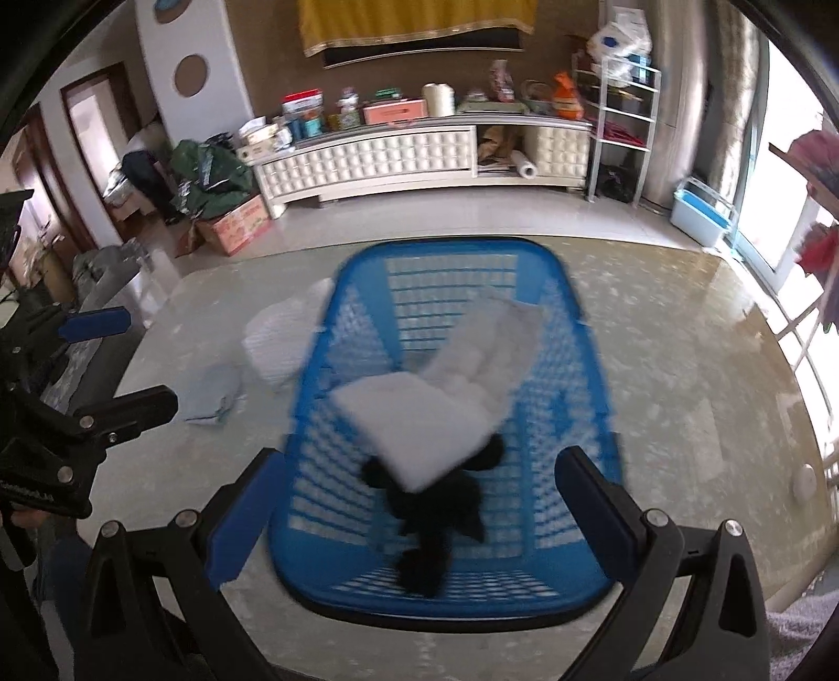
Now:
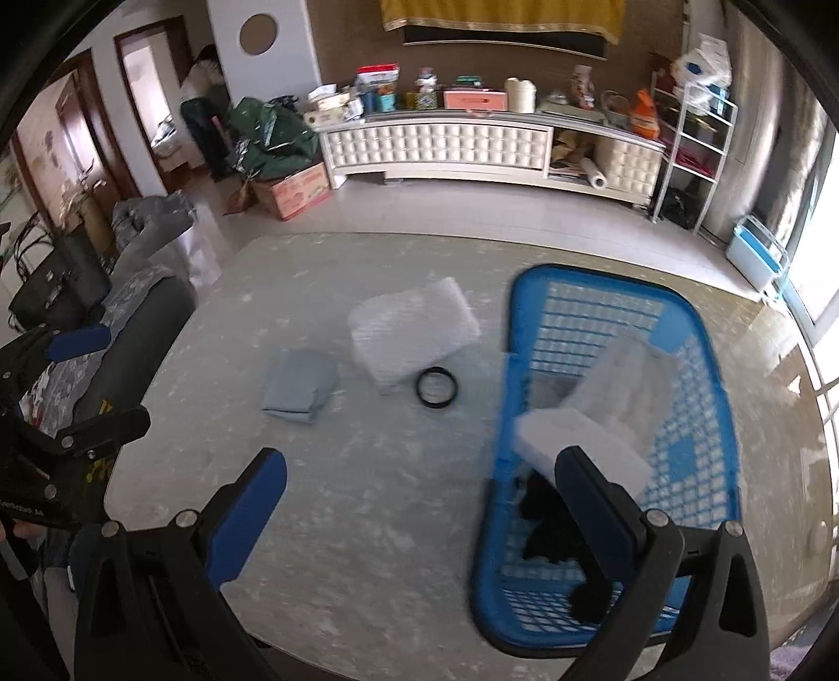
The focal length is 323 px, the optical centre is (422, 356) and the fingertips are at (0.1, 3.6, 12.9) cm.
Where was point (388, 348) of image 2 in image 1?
[275, 351]
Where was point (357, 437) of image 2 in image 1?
[255, 432]
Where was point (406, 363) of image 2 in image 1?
[289, 361]
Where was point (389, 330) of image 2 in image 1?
[275, 334]
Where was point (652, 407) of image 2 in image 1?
[512, 362]
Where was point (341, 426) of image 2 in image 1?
[244, 425]
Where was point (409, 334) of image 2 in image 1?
[291, 335]
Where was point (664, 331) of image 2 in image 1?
[525, 283]
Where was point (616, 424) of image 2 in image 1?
[464, 384]
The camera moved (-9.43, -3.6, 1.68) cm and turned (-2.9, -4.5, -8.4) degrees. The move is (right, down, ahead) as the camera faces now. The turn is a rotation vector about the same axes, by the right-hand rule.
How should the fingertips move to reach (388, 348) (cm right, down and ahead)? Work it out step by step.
Same point in image 1: (275, 351)
Lens distortion: too large to triangulate
Depth: about 31.6 cm
Right of the camera = (x - centre x) * depth / focal length = (388 - 422) * 31.6 / 323 = -3.3 cm
Down from the camera = (y - centre y) * depth / focal length = (348 - 356) * 31.6 / 323 = -0.8 cm
Offset = (right, down, depth) - fingertips = (-3.3, -0.8, 31.6) - (0.1, 3.6, 12.9) = (-3.4, -4.4, 18.7) cm
If I closed now, would that point be between the fingertips? no
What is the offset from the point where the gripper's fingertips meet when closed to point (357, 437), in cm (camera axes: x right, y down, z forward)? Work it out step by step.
Same point in image 1: (255, 432)
Lens distortion: too large to triangulate
Depth: about 29.1 cm
Right of the camera: about -6.1 cm
Down from the camera: about 7.6 cm
Offset = (right, down, depth) - fingertips = (-6.1, 7.6, 29.1) - (0.1, 3.6, 12.9) = (-6.2, 4.0, 16.2) cm
If I closed now, would that point be between the fingertips? no
